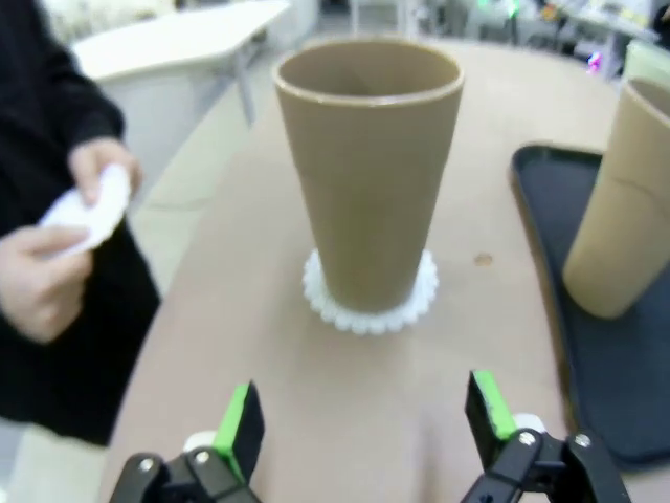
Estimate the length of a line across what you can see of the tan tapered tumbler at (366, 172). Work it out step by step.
Real size ≈ 7.2 cm
Opposite edges: (302, 188), (448, 152)
Apparent size = sqrt((448 - 302)^2 + (188 - 152)^2) = 150 px
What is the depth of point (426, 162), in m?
0.154
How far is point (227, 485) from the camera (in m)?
0.075
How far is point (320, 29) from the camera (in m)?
3.299
